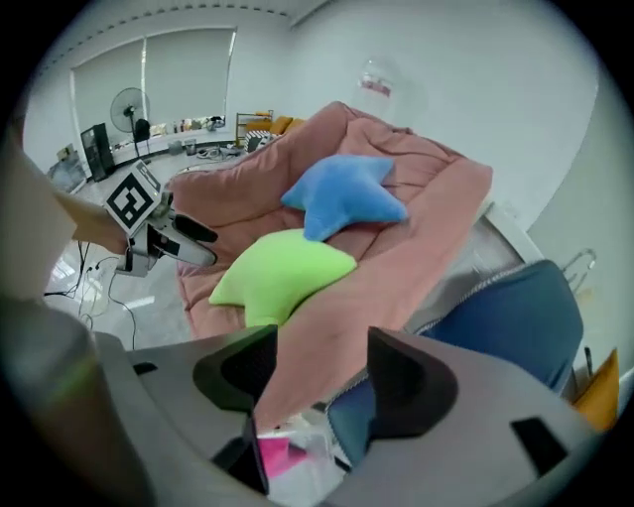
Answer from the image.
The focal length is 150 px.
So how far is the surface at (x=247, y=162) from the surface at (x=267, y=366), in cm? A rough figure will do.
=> 55 cm
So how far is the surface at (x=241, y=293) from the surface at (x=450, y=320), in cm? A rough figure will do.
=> 53 cm
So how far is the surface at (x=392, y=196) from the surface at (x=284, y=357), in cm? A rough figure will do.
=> 35 cm
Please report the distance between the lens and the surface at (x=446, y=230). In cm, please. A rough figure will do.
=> 22 cm
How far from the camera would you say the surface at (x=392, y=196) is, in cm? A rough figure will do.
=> 30 cm
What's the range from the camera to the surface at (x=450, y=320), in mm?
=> 293 mm
